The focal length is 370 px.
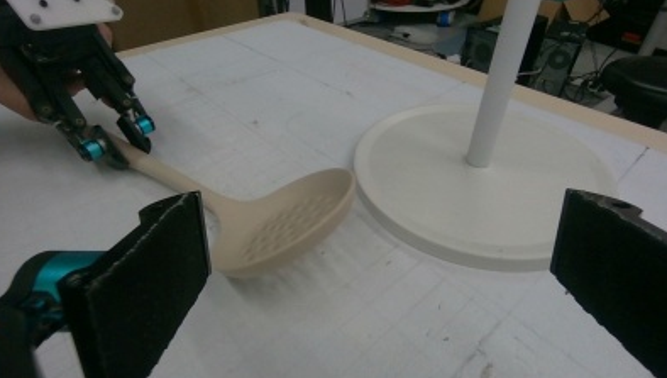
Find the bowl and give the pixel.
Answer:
(286, 219)

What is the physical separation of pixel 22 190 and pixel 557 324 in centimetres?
40.8

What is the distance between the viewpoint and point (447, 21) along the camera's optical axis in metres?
2.633

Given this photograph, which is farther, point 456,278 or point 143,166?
point 143,166

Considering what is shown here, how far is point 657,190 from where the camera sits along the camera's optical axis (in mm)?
286

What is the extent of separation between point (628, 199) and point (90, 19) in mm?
428

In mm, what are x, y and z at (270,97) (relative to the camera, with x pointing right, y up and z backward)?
(-75, 108, -436)

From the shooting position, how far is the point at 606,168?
29.0 cm

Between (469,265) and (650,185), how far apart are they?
0.186 metres

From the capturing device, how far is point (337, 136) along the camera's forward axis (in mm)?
363

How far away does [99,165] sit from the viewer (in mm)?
336

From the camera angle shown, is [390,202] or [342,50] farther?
[342,50]

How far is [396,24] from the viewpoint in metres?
2.718

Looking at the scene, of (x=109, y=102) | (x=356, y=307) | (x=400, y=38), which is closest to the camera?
(x=356, y=307)

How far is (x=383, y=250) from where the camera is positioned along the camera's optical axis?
0.815 ft

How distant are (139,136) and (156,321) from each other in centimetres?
30.1

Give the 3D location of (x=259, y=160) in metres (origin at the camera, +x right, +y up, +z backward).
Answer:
(-0.067, 0.026, -0.336)

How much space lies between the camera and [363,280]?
23.0 centimetres
